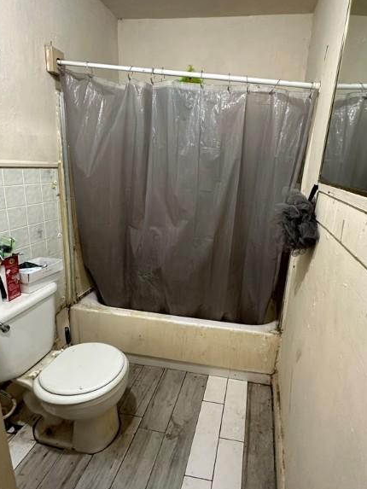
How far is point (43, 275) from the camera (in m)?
1.215
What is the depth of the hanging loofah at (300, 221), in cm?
92.7
